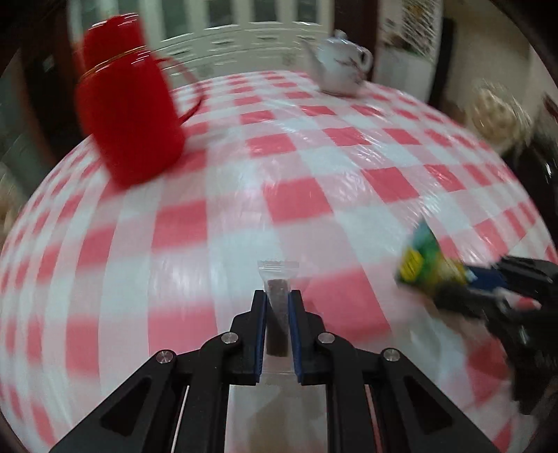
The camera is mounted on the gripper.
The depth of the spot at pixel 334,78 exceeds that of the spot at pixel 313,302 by 8 inches.
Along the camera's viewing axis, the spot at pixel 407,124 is 12 inches out.
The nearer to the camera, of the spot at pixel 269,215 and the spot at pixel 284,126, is the spot at pixel 269,215.
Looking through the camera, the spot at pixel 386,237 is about 7 inches away.
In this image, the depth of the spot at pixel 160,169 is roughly 9 inches.
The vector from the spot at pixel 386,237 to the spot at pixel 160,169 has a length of 11 inches.
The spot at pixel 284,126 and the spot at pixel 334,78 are 8 inches apart.
